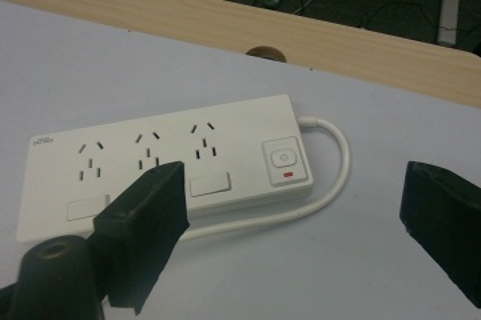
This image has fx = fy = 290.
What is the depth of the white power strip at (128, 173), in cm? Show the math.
Physical size ≈ 21.1 cm
Edges: (23, 191), (302, 144)
Size in pixels = √((302 − 23)² + (191 − 144)²) = 283 px
Depth = focal length × physical size ÷ size in pixels = 290 × 21.1 ÷ 283 = 21.6 cm
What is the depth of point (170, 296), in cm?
20.6
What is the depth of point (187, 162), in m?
0.222
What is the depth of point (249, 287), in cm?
20.9
